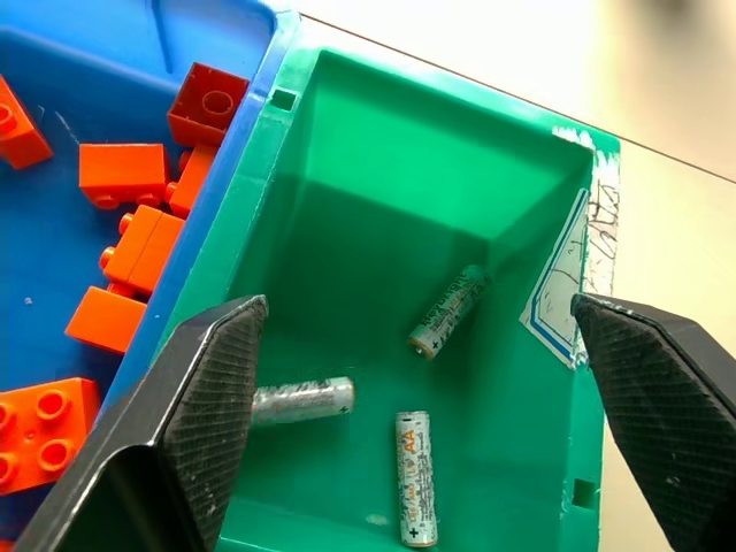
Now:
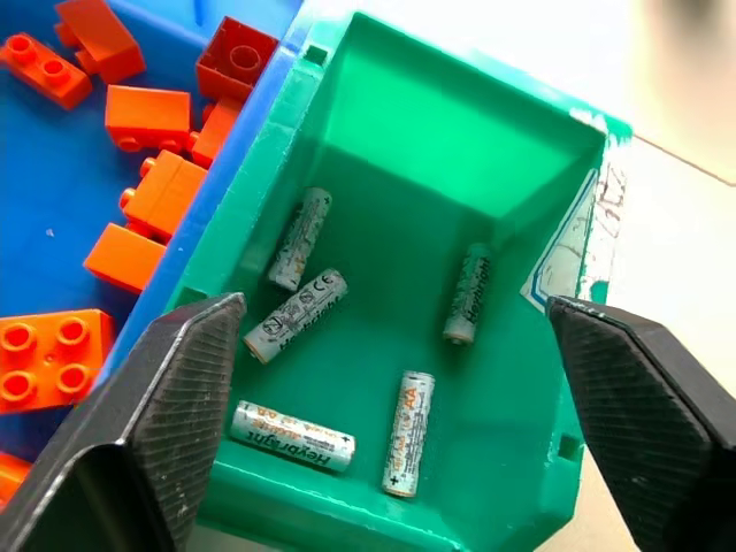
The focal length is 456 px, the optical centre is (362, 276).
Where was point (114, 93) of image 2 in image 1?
[86, 152]
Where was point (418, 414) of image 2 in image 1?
[421, 457]
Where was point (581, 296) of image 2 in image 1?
hidden
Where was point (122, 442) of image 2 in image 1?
on the gripper
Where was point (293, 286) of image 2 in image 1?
moved
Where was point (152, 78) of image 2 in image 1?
[126, 131]
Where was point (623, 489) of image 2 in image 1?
on the gripper
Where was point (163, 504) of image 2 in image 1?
on the gripper
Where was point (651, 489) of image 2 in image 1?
on the gripper
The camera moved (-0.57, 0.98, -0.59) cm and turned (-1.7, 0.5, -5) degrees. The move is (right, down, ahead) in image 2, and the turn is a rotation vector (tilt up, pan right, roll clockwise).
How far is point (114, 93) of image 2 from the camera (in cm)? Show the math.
Match in image 1: (86, 152)
Lens distortion: small
Corrected for the turn = (86, 152) rotated by (1.7, -0.5, 5) degrees = (91, 112)
Shift in x = 91 − 114 = -23 px
Pixels from centre = 91 − 362 = -271 px
Depth = (focal length × move right − pixels from centre × move ahead) ÷ shift = (456 × (-0.57) − (-271) × (-0.59)) ÷ (-23) = (-259.92 − 159.89) ÷ (-23) = -419.81 ÷ (-23) = 18.3 cm
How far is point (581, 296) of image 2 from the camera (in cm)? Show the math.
Match in image 1: hidden, so can't triangulate
Depth ≈ 14.1 cm
